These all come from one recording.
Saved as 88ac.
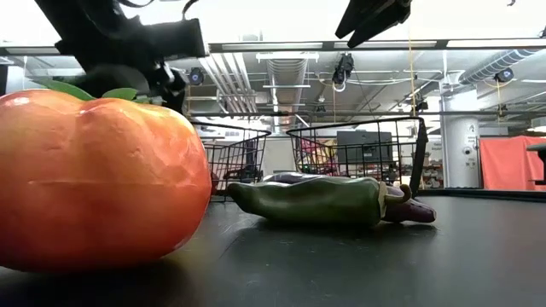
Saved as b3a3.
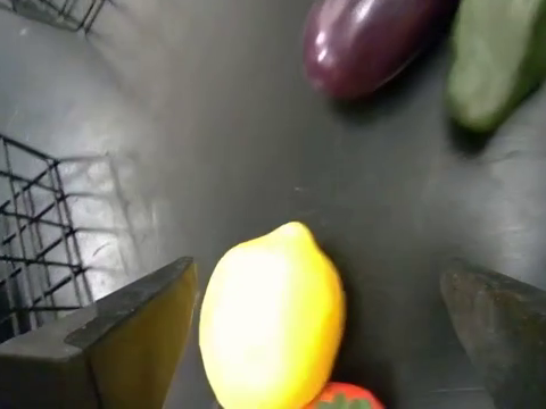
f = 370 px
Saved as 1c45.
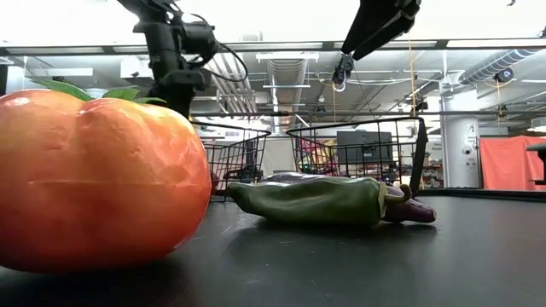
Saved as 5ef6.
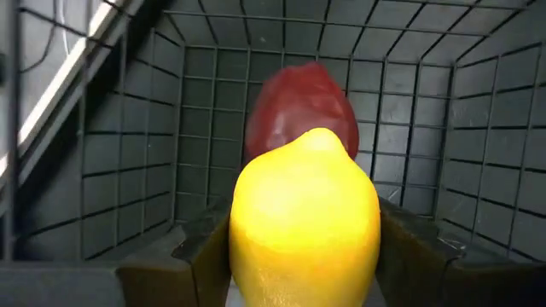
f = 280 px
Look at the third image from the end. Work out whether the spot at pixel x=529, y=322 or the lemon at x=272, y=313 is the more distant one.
the lemon at x=272, y=313

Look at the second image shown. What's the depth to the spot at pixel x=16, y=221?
about 23.0 cm

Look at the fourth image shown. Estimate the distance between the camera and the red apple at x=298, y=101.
about 16.7 cm

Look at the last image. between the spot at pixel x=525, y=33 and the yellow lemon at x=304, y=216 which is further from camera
the spot at pixel x=525, y=33

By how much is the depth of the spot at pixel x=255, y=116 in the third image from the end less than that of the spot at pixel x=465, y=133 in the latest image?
4.6 cm

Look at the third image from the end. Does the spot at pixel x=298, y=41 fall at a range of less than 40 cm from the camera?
yes

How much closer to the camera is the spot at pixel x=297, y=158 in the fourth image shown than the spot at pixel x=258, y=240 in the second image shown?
4.8 cm

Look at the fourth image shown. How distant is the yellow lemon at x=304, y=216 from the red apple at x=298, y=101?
about 10.5 cm

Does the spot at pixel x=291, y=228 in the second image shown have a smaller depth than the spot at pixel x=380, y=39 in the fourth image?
yes

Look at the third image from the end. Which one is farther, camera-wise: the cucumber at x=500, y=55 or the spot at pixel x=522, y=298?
the cucumber at x=500, y=55

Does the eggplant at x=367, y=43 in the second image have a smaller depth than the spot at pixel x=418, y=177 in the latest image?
yes

